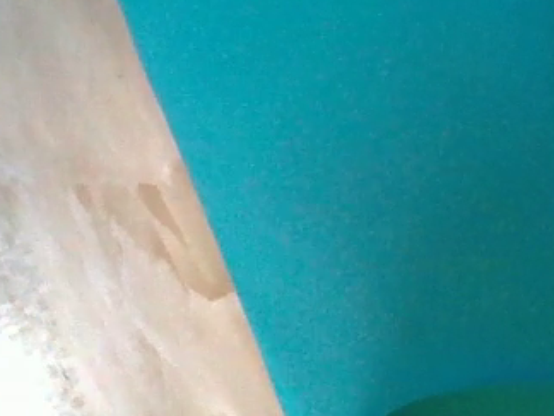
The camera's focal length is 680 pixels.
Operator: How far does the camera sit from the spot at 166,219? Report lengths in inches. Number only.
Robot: 4.8
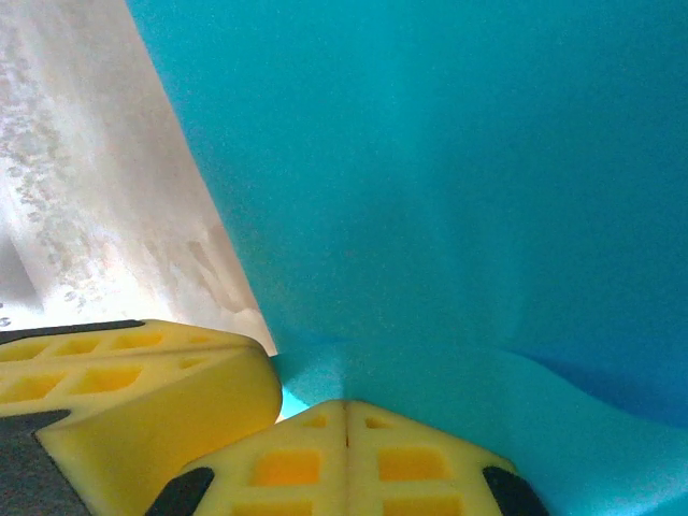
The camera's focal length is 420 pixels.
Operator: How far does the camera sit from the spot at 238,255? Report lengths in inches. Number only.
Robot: 4.1
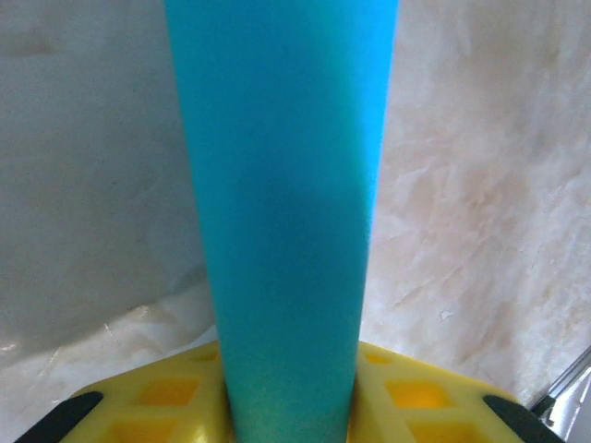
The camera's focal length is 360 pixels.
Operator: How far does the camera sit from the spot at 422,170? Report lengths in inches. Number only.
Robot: 6.2
